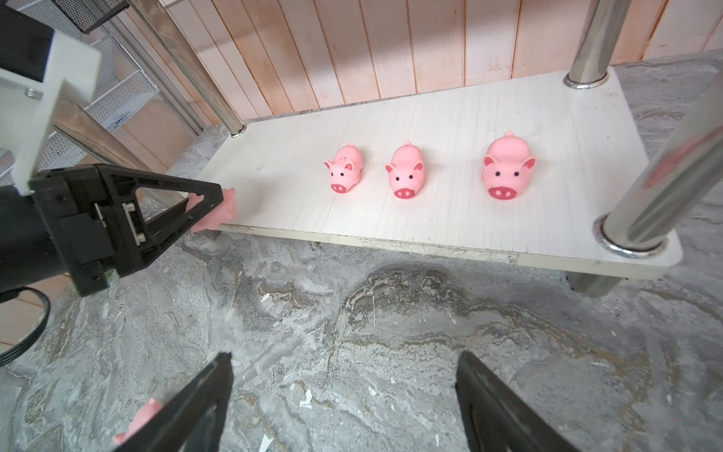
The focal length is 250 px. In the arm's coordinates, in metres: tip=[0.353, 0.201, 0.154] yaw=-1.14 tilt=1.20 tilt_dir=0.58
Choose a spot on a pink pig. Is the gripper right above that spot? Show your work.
Pink pig: at (510, 162)
Spot straight below the gripper: (414, 413)
Gap right in the picture ≈ 0.108 m
Gap up in the picture ≈ 0.130 m
Picture right, in the arm's axes = (cos(yaw), sin(yaw)) = (cos(-1.14), sin(-1.14)) = (0.418, -0.909)
Picture up, in the arm's axes = (-sin(yaw), cos(yaw)) = (0.909, 0.418)
Move = gap right × picture right + gap up × picture up = 0.108 × (0.418, -0.909) + 0.130 × (0.909, 0.418) = (0.163, -0.044) m
New position = tip + move = (0.353, 0.201) + (0.163, -0.044) = (0.516, 0.157) m
Distance to move = √(0.163² + (-0.044)²) = 0.169 m
Lined up (within 0.02 m)? 0.169 ≥ 0.02, so no
